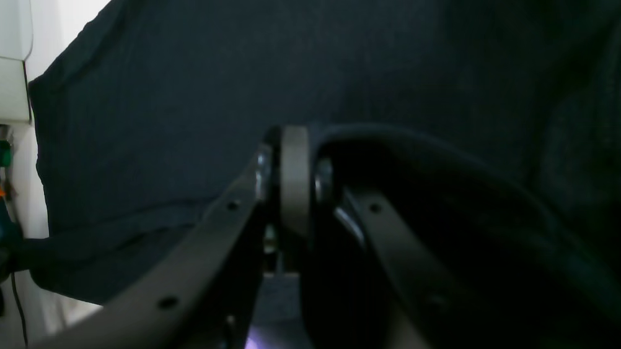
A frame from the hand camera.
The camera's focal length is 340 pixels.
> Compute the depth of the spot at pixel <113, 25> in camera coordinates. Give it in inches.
Roughly 13.8 inches.
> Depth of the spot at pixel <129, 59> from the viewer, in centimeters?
Roughly 34.1 centimeters from the viewpoint.
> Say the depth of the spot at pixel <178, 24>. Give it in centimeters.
Roughly 29.0 centimeters from the viewpoint.
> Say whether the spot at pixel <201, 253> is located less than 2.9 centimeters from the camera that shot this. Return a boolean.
false
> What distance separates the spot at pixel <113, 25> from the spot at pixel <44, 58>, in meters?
That's roughly 0.258 meters.
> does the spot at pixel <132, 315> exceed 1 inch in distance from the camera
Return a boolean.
true
